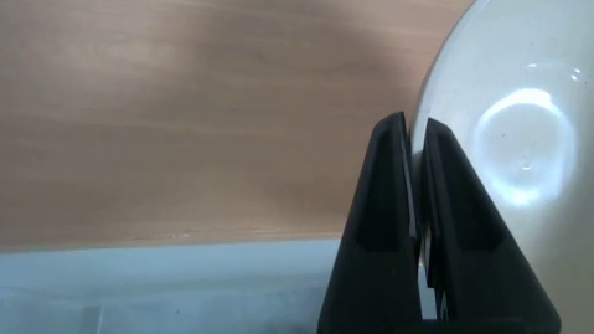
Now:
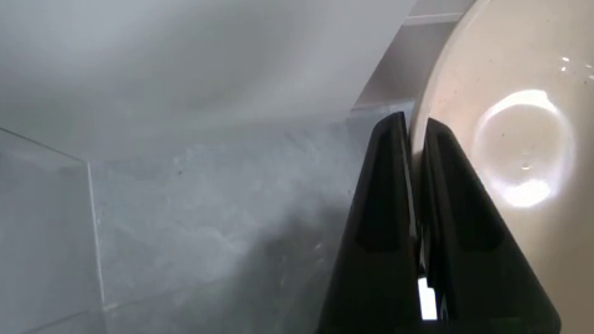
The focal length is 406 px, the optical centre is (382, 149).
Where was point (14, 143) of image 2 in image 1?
[60, 304]
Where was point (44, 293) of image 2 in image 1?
out of view
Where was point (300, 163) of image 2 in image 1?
[278, 314]
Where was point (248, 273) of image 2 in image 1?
out of view
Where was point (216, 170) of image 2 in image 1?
[205, 315]
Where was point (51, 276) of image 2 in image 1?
out of view
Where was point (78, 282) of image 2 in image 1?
out of view
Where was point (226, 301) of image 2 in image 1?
out of view
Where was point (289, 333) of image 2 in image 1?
out of view
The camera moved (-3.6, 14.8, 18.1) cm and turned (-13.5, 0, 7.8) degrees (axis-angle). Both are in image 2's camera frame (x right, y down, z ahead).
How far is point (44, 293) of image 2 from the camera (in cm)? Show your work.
Match in image 1: out of view, so can't triangulate
Estimated depth ~ 47.8 cm
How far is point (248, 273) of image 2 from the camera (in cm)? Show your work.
Match in image 1: out of view, so can't triangulate
Estimated depth ~ 71.1 cm
